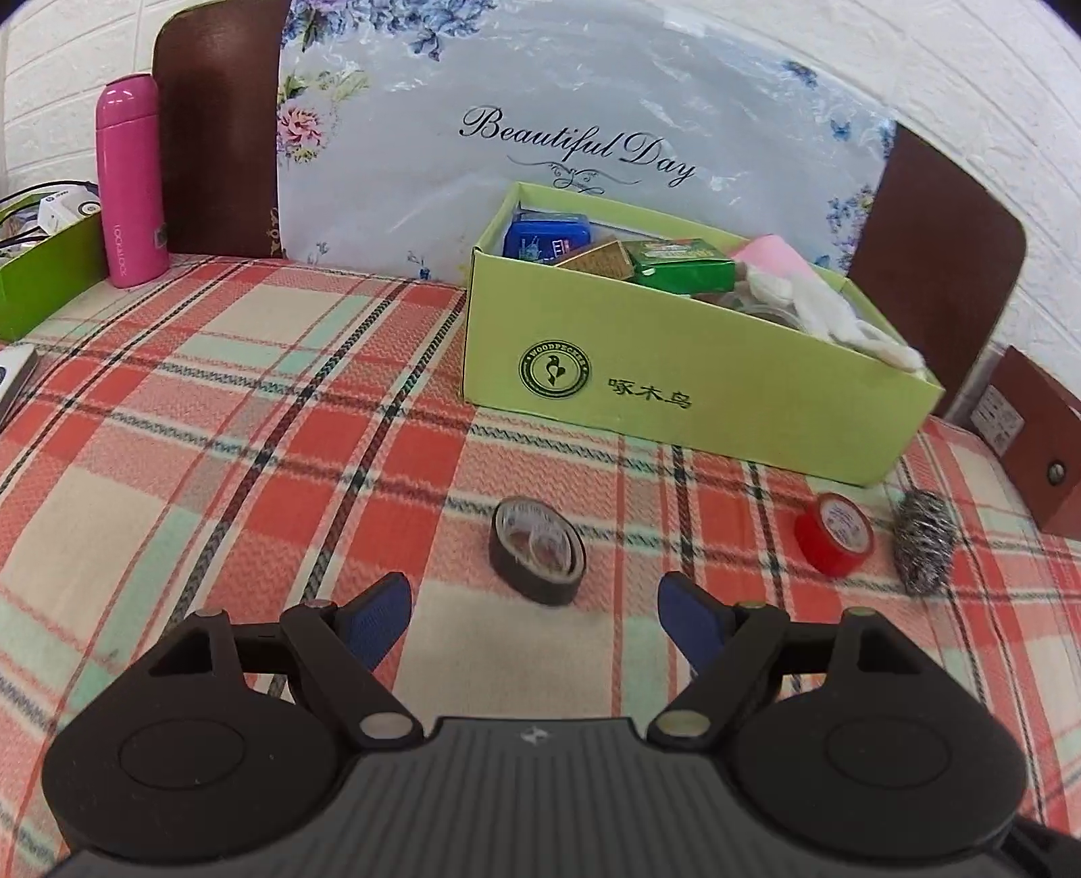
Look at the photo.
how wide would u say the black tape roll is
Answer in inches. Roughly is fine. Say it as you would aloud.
two inches
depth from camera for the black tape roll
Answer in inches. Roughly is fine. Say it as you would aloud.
seven inches
